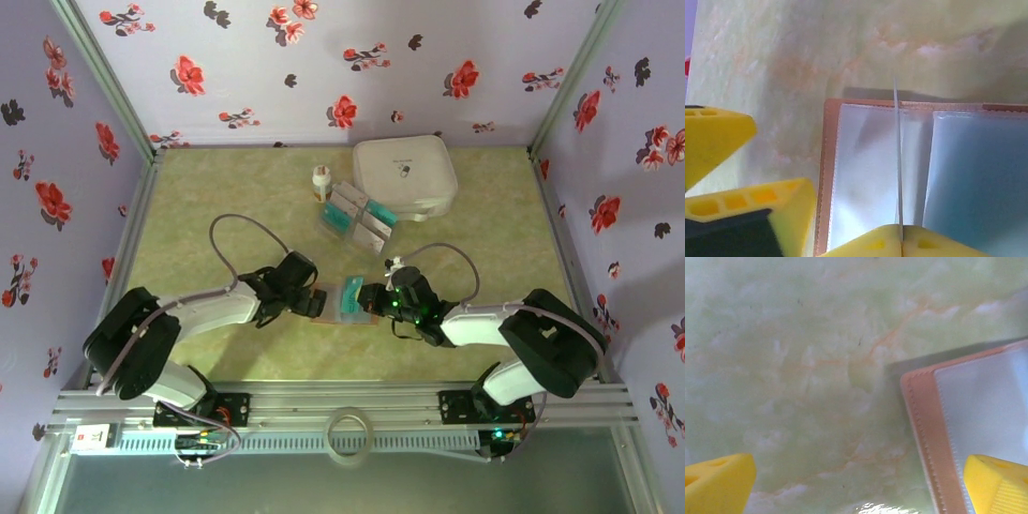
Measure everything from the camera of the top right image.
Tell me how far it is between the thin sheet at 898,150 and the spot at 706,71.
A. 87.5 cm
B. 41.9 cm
B
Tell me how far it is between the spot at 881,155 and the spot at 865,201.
2.5 cm
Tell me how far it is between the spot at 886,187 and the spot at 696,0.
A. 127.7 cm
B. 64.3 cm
B
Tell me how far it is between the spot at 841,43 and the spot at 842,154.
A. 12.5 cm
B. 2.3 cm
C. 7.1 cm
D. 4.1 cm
C
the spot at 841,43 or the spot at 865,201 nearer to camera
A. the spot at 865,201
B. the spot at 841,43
A
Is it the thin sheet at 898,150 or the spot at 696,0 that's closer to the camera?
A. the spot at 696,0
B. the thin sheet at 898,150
B
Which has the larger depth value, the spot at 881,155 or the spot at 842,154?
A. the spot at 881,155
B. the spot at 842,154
B
